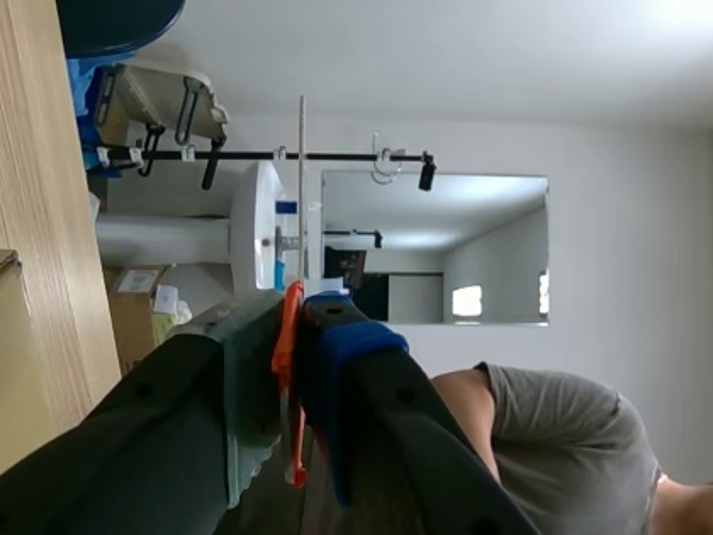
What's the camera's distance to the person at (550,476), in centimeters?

91.3 cm.

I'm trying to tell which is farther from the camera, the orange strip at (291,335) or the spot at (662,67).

The spot at (662,67).

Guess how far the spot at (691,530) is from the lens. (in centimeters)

90.1 cm.

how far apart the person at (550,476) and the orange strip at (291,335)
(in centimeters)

90.0 cm.

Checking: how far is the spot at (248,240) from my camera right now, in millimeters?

2229 mm.

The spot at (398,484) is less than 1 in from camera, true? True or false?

False.

